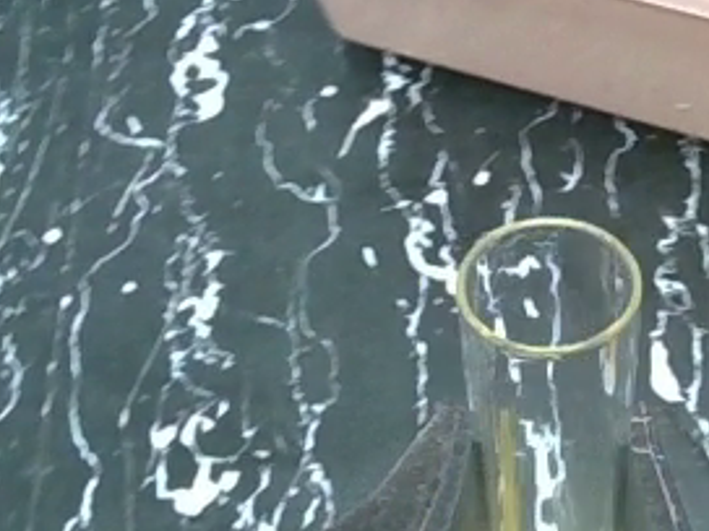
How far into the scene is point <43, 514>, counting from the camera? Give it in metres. 0.45
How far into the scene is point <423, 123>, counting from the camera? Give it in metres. 0.51
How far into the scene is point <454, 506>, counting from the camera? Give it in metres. 0.12
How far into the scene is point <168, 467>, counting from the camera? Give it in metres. 0.45
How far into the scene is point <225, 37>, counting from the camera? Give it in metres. 0.57
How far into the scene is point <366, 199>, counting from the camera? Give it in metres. 0.50
